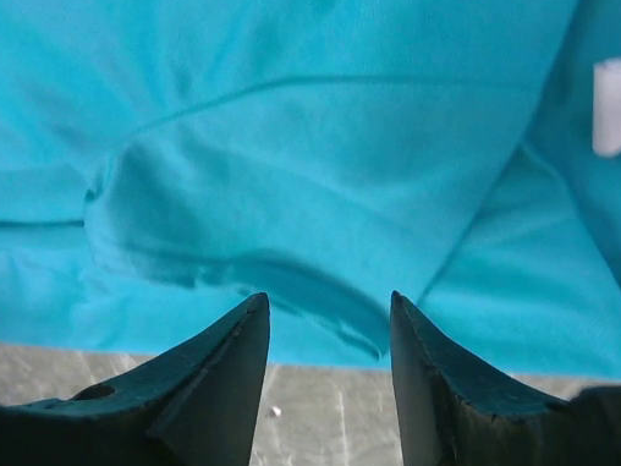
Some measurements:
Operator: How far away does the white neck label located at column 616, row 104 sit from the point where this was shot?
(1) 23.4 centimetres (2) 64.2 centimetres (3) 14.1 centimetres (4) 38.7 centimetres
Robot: (3) 14.1 centimetres
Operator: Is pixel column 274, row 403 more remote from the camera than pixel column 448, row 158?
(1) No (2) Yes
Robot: (2) Yes
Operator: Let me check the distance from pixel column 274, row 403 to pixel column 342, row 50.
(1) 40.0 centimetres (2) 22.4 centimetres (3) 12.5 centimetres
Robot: (2) 22.4 centimetres
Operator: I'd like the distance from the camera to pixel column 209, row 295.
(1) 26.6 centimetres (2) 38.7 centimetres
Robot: (1) 26.6 centimetres
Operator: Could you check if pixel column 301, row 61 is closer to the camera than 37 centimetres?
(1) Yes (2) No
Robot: (1) Yes
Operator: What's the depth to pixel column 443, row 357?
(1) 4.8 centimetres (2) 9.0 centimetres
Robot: (2) 9.0 centimetres
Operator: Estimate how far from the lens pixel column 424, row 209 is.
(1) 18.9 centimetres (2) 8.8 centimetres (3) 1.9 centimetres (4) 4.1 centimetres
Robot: (1) 18.9 centimetres
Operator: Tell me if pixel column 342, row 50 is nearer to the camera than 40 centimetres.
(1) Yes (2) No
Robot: (1) Yes
